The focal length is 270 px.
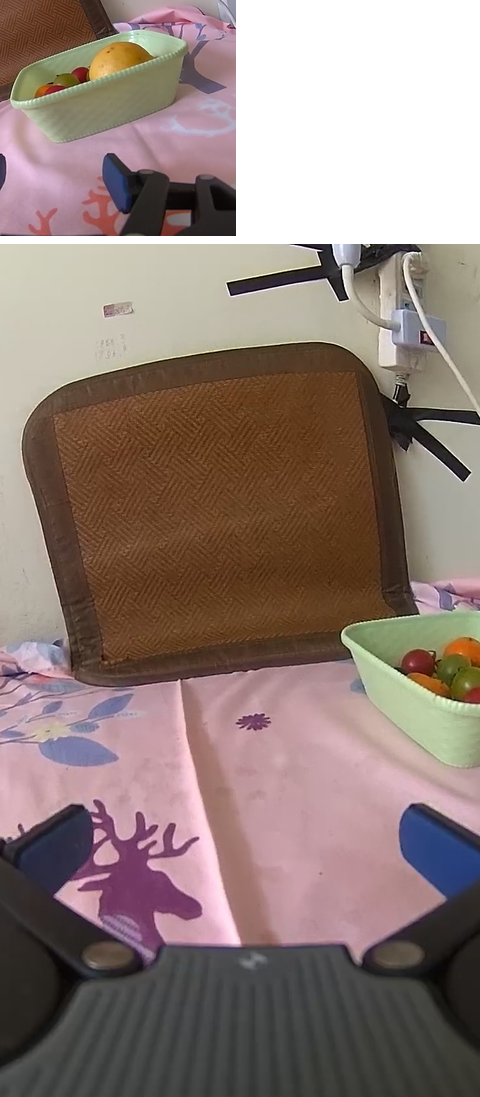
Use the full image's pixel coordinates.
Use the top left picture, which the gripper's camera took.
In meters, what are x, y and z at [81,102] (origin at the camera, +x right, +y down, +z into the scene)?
(-0.031, -0.013, 0.227)

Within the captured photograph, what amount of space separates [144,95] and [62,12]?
31.2 cm

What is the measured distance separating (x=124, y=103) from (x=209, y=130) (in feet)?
0.254

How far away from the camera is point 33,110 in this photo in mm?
222

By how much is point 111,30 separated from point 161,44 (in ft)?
0.738

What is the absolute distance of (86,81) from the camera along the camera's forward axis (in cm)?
34.2

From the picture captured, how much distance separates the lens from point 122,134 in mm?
240

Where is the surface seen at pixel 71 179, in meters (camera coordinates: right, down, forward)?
(-0.033, 0.046, 0.201)

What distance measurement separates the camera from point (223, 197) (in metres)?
0.083

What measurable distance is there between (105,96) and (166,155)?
71 mm

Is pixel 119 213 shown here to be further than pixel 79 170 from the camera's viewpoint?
No

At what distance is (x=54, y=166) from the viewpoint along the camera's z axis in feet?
0.726

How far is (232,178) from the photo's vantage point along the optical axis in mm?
163

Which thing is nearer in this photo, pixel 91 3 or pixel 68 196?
pixel 68 196

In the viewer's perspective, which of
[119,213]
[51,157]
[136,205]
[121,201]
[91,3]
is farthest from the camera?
[91,3]

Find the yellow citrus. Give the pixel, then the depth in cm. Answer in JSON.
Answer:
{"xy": [121, 60], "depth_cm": 23.7}

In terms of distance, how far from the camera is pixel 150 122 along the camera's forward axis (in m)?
0.244

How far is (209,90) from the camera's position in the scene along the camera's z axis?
26.7cm
